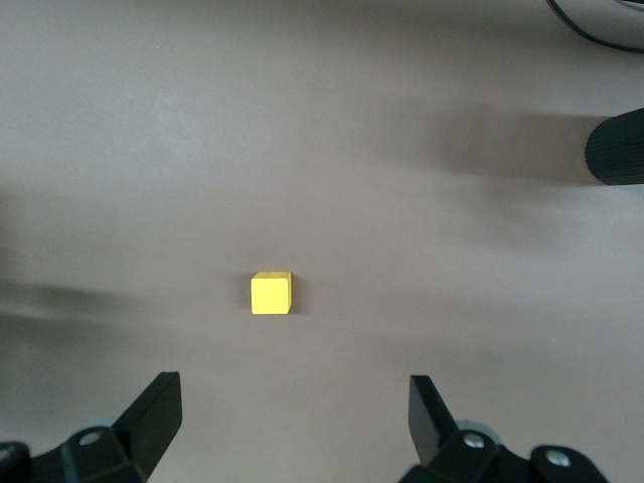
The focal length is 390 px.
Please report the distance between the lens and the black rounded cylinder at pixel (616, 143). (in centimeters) 47.0 centimeters
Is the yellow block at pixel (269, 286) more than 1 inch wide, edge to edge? Yes
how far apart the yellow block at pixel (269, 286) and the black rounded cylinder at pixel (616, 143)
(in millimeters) 469 millimeters
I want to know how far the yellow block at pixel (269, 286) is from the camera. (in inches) 20.6 inches
